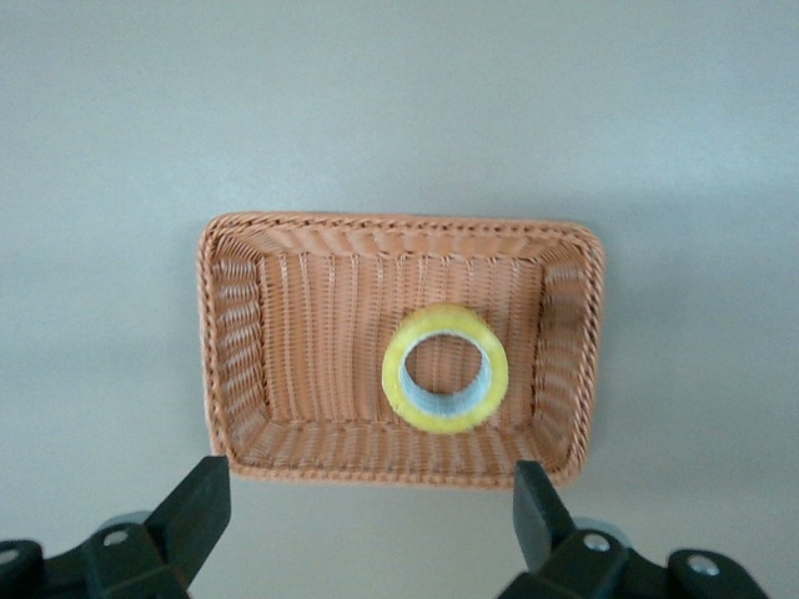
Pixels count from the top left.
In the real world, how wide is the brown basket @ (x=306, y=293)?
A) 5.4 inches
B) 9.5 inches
B
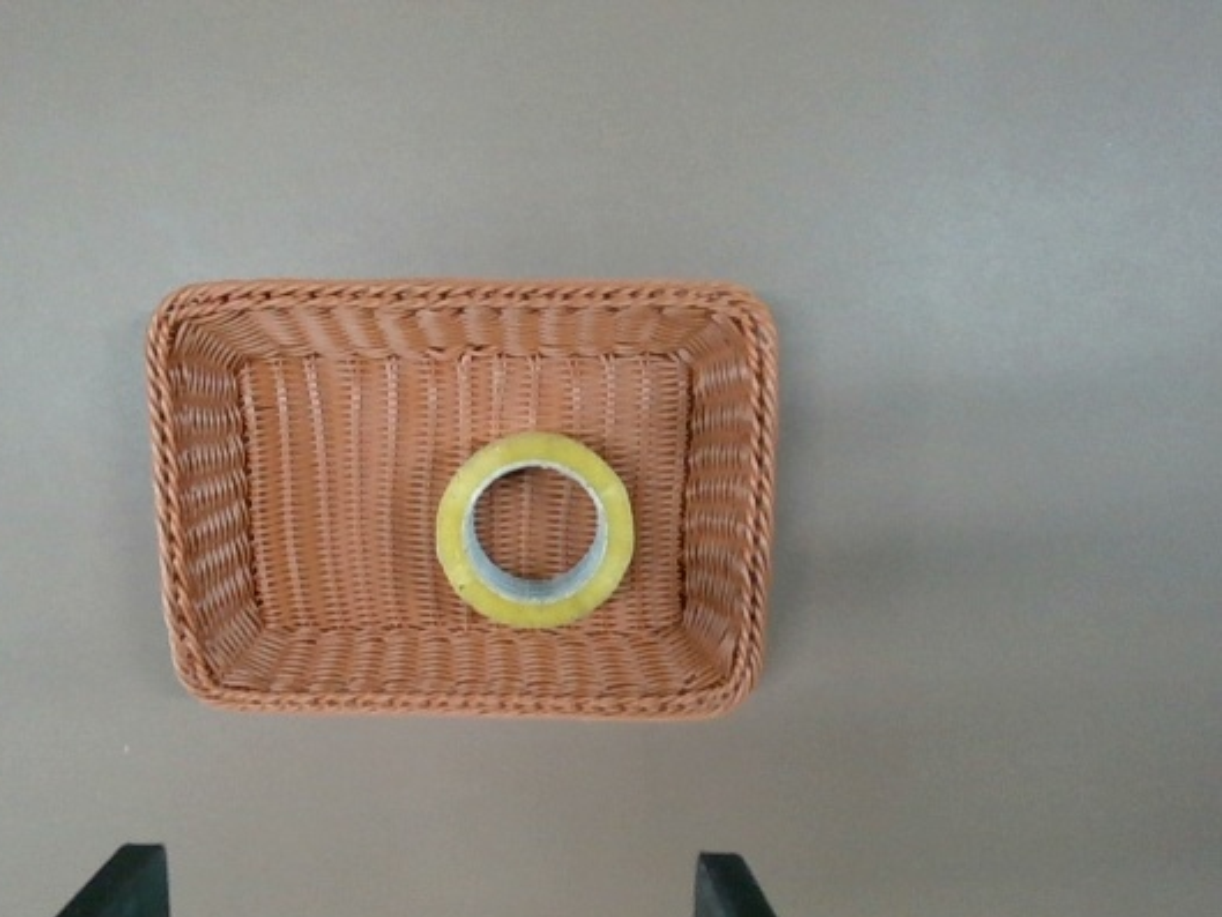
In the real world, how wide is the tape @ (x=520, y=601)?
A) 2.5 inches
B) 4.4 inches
B
